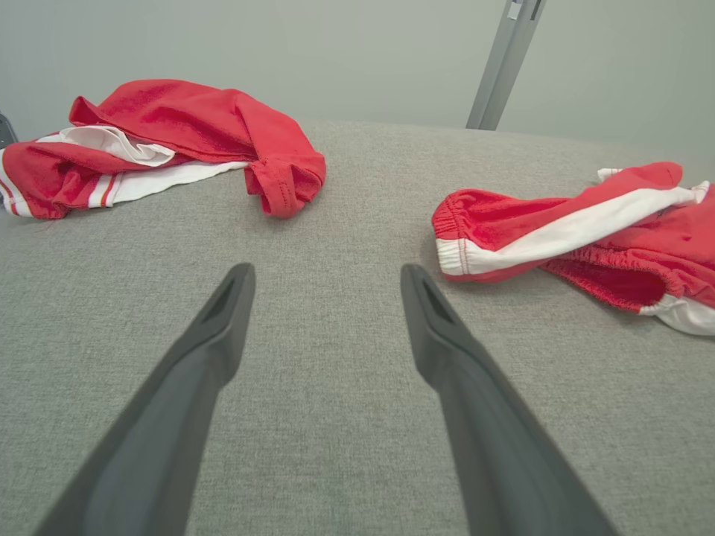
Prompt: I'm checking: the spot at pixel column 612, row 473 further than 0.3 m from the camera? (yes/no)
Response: No.

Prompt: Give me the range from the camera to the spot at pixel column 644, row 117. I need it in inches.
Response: Roughly 33.0 in from the viewpoint.

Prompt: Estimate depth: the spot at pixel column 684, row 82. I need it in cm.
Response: It's 79.1 cm away.

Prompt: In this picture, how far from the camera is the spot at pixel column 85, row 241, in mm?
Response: The depth is 237 mm.

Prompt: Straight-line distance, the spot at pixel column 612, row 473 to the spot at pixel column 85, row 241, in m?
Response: roughly 0.347 m

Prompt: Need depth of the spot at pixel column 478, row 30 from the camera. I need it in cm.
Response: The camera is 67.4 cm from the spot at pixel column 478, row 30.

